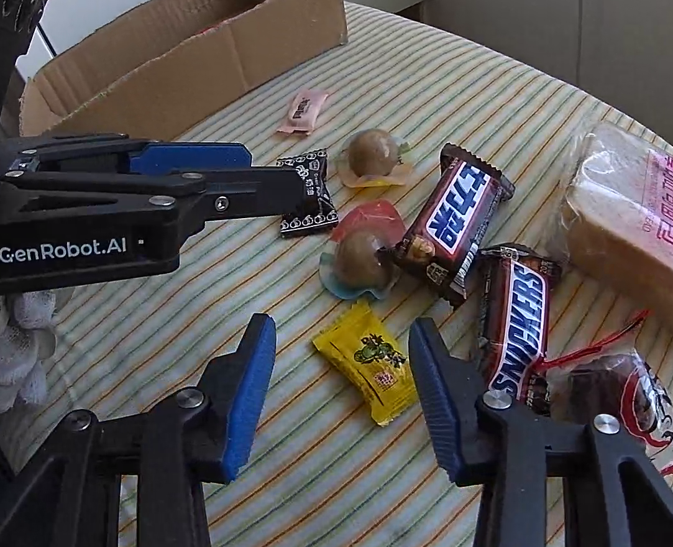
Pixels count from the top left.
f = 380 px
(1) What's the distance from my viewpoint to the yellow candy @ column 367, row 362?
A. 5.2 centimetres
B. 14.0 centimetres
C. 22.8 centimetres
D. 8.6 centimetres
Solution: B
(2) distance camera the red-tied packet @ column 621, row 389
A. 9.5 centimetres
B. 18.3 centimetres
Solution: A
(3) Checking: how far is pixel column 239, row 365 from my camera right now?
A. 8.9 centimetres
B. 14.8 centimetres
C. 24.6 centimetres
Solution: A
(4) Where along the depth axis is pixel column 325, row 28, counting from the camera?
A. 24.7 centimetres
B. 16.9 centimetres
C. 11.6 centimetres
Solution: A
(5) Please compute the straight-line distance between the yellow candy @ column 367, row 362 and the red-tied packet @ column 621, row 389.
A. 5.8 centimetres
B. 9.2 centimetres
C. 3.7 centimetres
D. 2.3 centimetres
Solution: B
(6) is pixel column 198, row 122 more distant from the lens than pixel column 343, row 339
A. No
B. Yes
Solution: B
(7) Give the depth of pixel column 570, row 244 relative to the camera.
A. 13.2 centimetres
B. 28.9 centimetres
C. 19.5 centimetres
Solution: A
